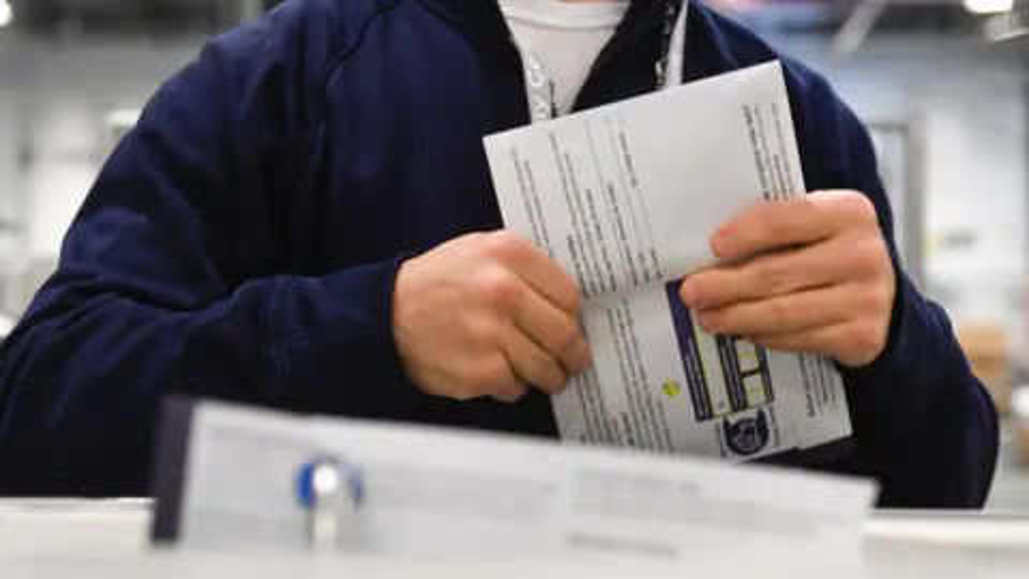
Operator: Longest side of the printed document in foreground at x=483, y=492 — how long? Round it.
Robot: I make the printed document in foreground at x=483, y=492 about 24 cm.
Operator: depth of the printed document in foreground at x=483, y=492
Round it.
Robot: 56 cm or so.
